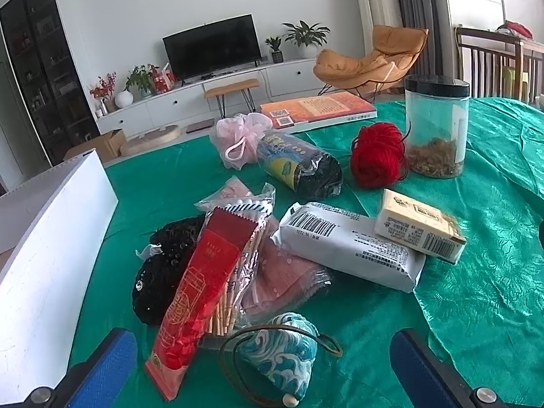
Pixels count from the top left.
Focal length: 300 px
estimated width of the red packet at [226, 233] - 2.7 cm
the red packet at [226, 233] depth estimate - 19.4 cm
